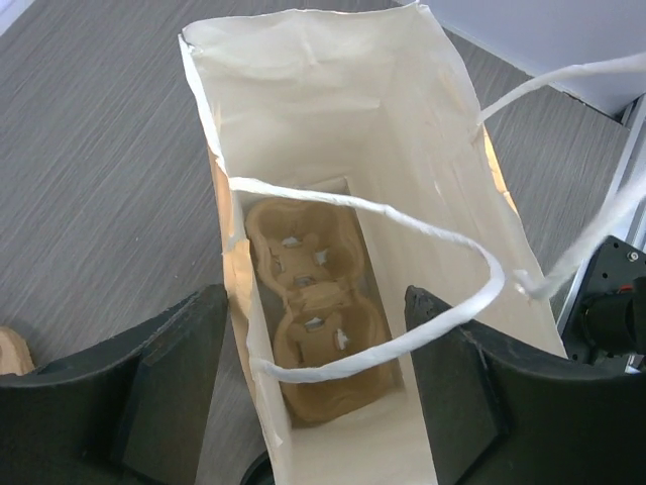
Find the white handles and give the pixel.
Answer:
(404, 217)

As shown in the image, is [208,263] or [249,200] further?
[208,263]

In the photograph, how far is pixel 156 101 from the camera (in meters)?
0.447

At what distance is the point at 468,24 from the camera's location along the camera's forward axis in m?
0.524

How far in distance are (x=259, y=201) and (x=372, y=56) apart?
0.625 ft

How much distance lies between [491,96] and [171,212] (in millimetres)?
406

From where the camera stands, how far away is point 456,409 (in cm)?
9.6

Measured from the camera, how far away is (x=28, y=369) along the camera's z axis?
0.329 meters

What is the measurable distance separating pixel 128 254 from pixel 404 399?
30.5 cm

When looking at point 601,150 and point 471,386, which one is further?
point 601,150

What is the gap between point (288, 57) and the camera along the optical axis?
0.643 feet

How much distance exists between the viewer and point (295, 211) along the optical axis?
38.2 centimetres

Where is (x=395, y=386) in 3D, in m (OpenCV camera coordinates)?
(0.065, 0.130, 0.363)

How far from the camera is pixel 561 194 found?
0.469 meters

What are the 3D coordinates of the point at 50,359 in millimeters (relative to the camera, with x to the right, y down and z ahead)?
(-263, 110, 377)

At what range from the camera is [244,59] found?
0.189m

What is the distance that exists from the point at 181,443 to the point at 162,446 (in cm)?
1.3

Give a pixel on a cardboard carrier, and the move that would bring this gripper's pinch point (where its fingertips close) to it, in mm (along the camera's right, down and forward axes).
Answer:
(313, 345), offset (-7, 77, 228)

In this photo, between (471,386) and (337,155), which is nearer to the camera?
(471,386)
